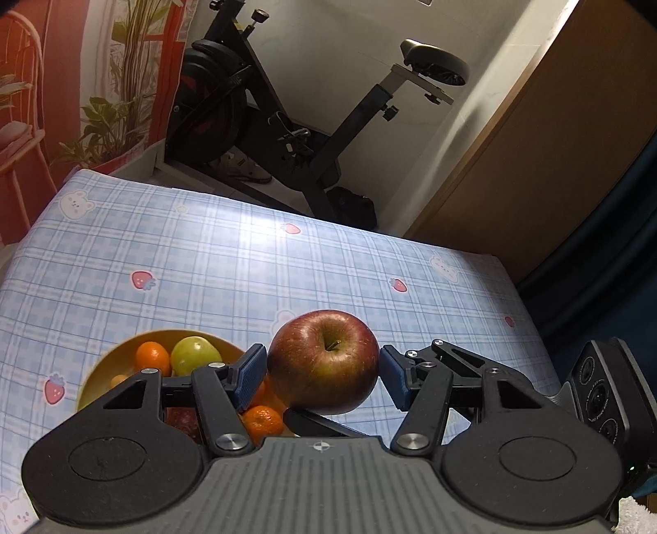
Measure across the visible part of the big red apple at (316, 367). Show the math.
Physical size ≈ 5.4 cm
Edge pixels: (312, 413), (323, 310)
Size in pixels = √((323 - 312)² + (413 - 310)²) = 104 px
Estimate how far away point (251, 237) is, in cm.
40.7
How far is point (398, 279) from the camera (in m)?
0.482
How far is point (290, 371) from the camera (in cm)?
14.4
